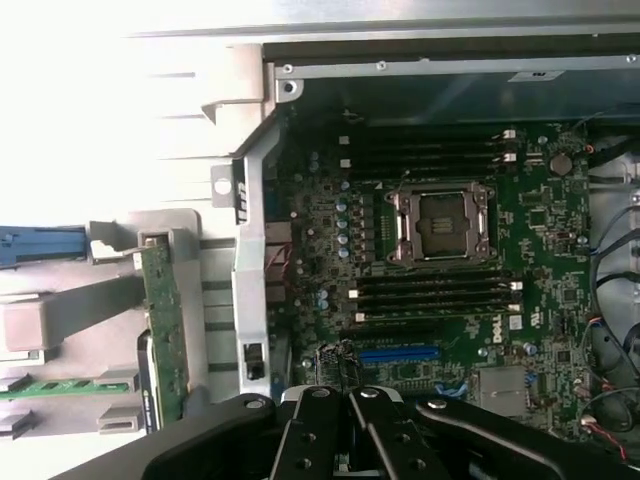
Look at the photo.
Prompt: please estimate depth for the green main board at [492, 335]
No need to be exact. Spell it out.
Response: thirty-seven centimetres

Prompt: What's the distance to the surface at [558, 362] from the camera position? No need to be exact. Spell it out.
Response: thirty-seven centimetres

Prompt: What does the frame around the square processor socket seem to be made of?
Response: Shiny metal

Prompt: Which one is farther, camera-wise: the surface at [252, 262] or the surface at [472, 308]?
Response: the surface at [472, 308]

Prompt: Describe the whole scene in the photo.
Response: A robot's dark gripper reaches over an open computer case holding a green Dell motherboard with a central processor socket and long memory slots on either side. Cables run along the right side, while loose circuit boards and other parts lie on a pale, brightly lit surface to the left.

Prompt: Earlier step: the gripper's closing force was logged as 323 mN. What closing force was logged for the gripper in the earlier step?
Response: 323 mN

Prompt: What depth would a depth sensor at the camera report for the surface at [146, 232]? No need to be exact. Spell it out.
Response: thirty-three centimetres

